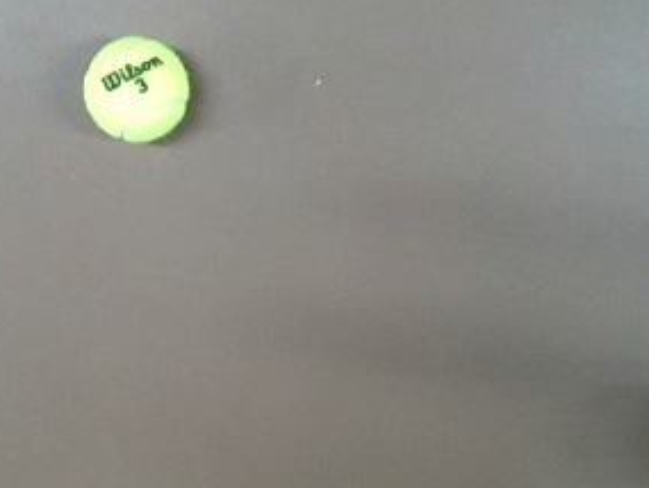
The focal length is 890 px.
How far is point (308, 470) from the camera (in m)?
0.659
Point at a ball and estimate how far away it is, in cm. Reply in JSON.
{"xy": [135, 90], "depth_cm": 56.0}
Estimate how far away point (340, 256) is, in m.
0.632
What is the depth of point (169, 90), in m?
0.565
